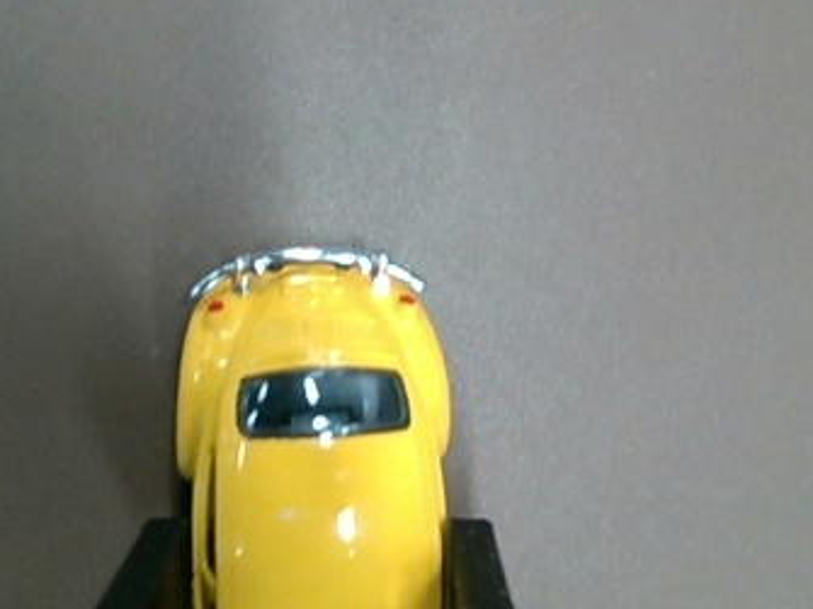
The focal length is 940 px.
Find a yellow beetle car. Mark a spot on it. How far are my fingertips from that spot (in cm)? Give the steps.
Where the fingertips would meet: pixel (317, 570), depth ≈ 16.4 cm
Yellow beetle car: pixel (311, 403), depth ≈ 13.4 cm
Ahead = object depth - fingertip depth = 13.4 - 16.4 = -3.0 cm
Right of the fingertips ≈ 0.1 cm
Down from the fingertips ≈ -3.5 cm
Total distance = √(ahead² + right² + down²) = √((-3.0)² + 0.1² + (-3.5)²) = 4.6 cm
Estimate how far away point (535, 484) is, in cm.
17.2
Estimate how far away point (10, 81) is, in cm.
16.1
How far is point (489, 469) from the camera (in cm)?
17.1
